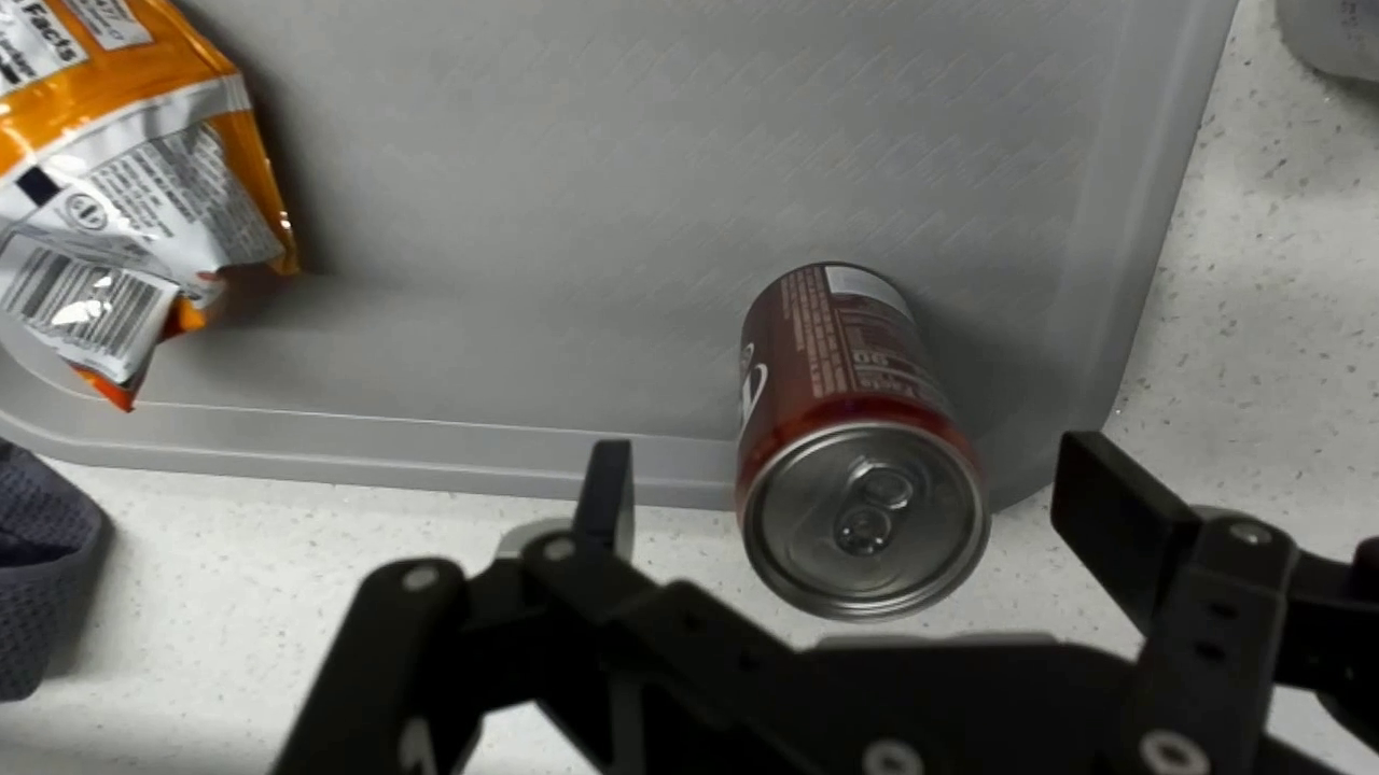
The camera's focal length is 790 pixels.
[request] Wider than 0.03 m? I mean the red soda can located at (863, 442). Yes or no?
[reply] Yes
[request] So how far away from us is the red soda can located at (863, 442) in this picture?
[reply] 0.166 m
